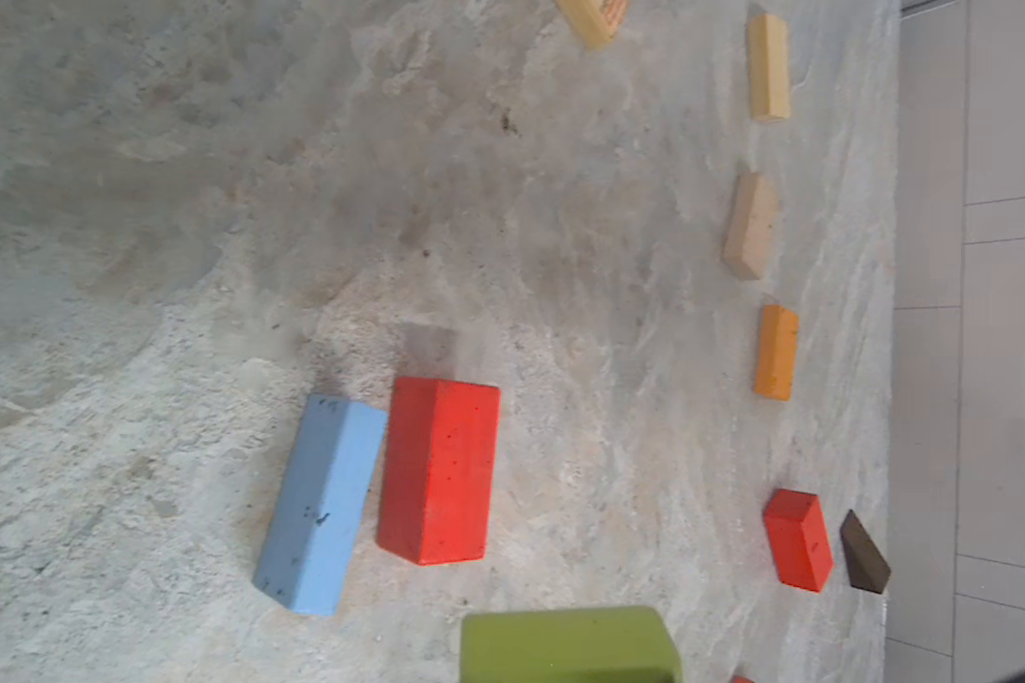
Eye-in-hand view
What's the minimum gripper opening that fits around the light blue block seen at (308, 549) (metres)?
0.03 m
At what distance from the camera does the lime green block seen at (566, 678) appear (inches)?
3 in
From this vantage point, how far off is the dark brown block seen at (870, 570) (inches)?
22 in
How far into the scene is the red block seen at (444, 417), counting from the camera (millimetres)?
227 mm
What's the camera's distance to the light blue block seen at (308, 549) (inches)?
8 in
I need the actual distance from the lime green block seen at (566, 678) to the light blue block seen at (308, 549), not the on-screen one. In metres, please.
0.13 m
